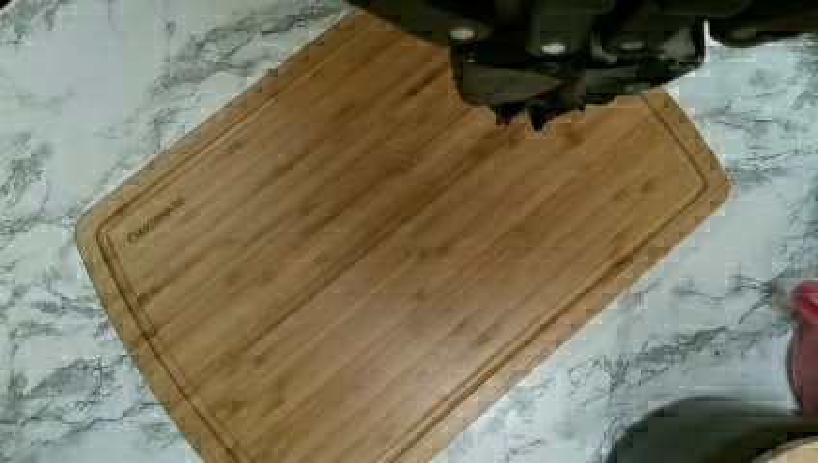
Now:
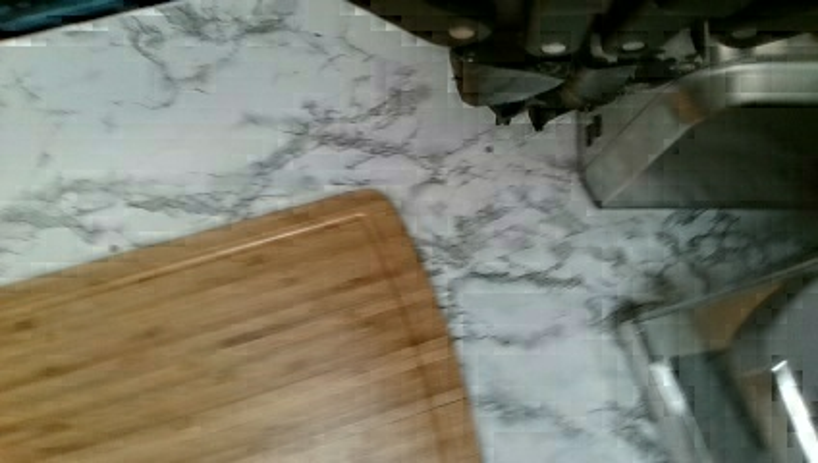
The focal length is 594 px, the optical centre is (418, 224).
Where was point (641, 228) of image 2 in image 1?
out of view
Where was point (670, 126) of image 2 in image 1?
out of view
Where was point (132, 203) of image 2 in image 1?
[266, 31]
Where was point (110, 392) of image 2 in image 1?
[332, 168]
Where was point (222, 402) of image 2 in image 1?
[428, 139]
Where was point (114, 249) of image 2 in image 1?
[271, 72]
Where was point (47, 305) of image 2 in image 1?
[243, 126]
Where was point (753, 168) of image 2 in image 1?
out of view
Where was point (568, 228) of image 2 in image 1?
out of view
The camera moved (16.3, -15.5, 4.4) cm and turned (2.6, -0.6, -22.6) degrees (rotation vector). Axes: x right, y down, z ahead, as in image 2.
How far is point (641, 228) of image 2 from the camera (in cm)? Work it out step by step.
In image 1: out of view, so can't triangulate
Depth ≈ 46.4 cm
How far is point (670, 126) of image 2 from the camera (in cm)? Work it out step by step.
In image 1: out of view, so can't triangulate
Depth ≈ 33.5 cm
